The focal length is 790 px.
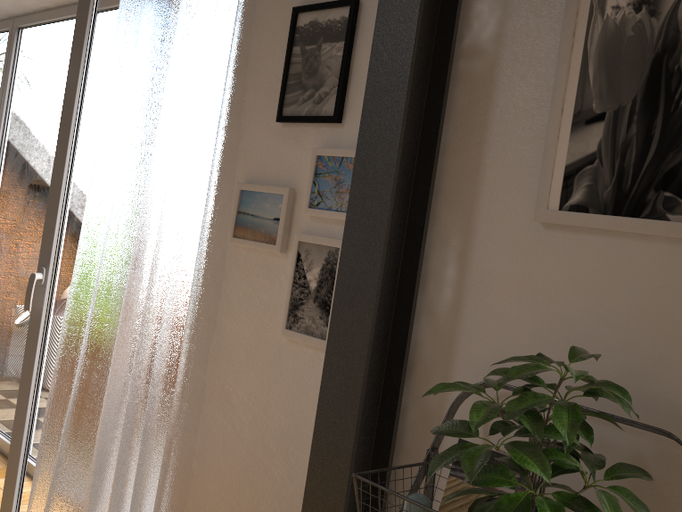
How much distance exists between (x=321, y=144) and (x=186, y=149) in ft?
2.02

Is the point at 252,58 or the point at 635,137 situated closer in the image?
the point at 635,137

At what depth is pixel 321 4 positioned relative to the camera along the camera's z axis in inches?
85.3

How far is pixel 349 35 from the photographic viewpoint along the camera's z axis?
208 centimetres

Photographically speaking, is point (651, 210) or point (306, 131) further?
point (306, 131)

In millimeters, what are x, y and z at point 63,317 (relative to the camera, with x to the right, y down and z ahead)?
(-967, 212, 2803)

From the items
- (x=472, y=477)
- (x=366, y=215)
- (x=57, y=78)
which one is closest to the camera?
(x=472, y=477)

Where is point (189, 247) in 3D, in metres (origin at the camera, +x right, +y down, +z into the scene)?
(-0.47, -0.03, 2.49)

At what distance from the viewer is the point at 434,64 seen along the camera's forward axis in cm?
182

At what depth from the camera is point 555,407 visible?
120 centimetres

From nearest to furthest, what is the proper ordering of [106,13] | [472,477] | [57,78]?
1. [472,477]
2. [106,13]
3. [57,78]

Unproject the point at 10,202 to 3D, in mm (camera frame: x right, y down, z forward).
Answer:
(-1778, -287, 4307)

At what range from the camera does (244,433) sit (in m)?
2.28

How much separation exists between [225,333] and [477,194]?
0.98m

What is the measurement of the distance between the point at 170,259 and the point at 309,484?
104 centimetres

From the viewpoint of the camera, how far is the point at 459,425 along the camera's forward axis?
128cm

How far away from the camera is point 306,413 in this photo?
6.88 ft

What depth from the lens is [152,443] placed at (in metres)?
2.49

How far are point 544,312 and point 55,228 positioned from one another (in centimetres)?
189

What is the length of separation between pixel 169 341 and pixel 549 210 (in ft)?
4.46

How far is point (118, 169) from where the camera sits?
2.70m

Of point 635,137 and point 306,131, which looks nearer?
point 635,137

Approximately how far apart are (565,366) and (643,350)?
0.28 m
